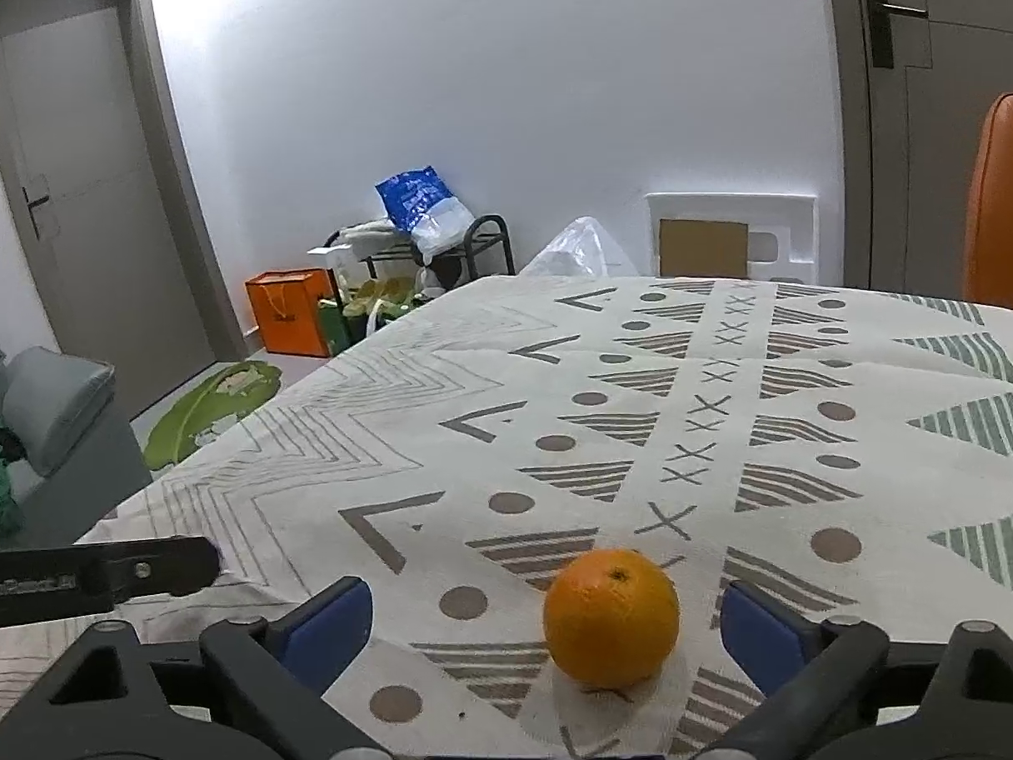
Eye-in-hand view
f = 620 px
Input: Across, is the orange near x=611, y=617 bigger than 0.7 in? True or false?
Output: true
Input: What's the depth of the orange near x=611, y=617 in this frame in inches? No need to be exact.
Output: 6
